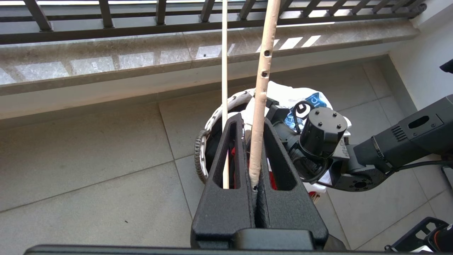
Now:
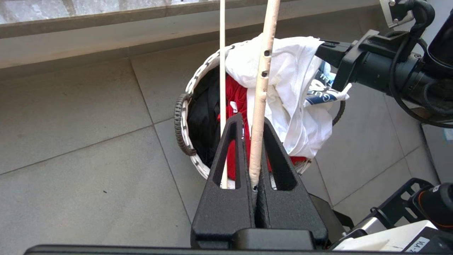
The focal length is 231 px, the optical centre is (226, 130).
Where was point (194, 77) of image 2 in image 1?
[212, 117]
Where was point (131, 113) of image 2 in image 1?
[155, 150]
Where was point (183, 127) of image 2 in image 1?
[201, 159]
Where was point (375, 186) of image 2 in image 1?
[398, 232]
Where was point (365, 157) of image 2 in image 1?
[383, 199]
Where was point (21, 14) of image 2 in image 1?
[83, 69]
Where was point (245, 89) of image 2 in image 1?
hidden
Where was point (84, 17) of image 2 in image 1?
[128, 70]
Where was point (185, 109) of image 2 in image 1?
[204, 143]
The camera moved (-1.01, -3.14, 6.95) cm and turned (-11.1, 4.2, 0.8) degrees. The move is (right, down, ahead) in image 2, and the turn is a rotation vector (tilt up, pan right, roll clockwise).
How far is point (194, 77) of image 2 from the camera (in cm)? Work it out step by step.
In image 1: (212, 117)
Lens distortion: small
Corrected for the turn = (212, 117) rotated by (11.1, -4.2, -0.8) degrees = (194, 71)
Disparity in y = 71 - 77 = -6 px, too small to triangulate
Depth by eye ~ 51.1 cm
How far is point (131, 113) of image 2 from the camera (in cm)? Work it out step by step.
In image 1: (155, 150)
Lens distortion: small
Corrected for the turn = (155, 150) rotated by (11.1, -4.2, -0.8) degrees = (136, 106)
Disparity in y = 106 - 113 = -7 px, too small to triangulate
Depth by eye ~ 76.6 cm
